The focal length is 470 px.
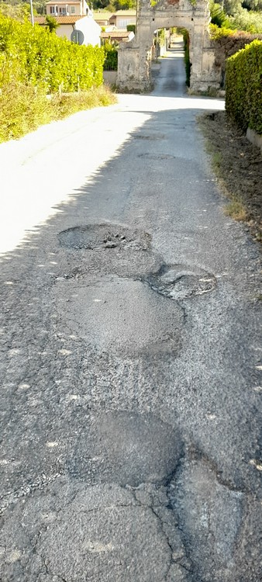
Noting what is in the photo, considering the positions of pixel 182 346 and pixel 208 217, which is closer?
pixel 182 346

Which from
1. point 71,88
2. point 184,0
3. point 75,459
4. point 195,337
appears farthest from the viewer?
point 184,0

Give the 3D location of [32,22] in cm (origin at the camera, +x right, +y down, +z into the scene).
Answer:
(-737, -2020, 3547)

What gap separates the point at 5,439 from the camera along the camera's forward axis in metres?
2.67

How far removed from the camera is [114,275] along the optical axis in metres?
4.80

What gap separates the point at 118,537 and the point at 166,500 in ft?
1.02

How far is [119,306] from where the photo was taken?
4164 millimetres

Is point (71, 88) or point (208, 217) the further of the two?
point (71, 88)

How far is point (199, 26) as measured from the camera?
3756cm

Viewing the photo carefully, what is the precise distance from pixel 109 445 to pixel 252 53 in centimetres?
1332

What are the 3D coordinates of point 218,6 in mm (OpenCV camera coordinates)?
(9616, -31325, 52000)

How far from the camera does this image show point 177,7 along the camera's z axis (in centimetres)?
3772

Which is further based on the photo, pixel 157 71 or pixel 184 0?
pixel 157 71

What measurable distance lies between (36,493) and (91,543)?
0.40 metres

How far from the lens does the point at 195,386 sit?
10.4ft

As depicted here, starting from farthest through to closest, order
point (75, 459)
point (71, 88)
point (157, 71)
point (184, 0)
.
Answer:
1. point (157, 71)
2. point (184, 0)
3. point (71, 88)
4. point (75, 459)

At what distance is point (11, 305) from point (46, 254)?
1265 millimetres

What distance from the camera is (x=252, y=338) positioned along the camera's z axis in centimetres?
376

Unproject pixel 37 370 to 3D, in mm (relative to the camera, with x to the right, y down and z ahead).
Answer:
(-647, 550, 3266)

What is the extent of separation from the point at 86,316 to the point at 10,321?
627mm

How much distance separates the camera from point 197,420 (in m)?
2.87

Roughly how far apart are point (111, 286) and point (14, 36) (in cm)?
1299

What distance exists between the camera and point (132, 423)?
2.83 meters
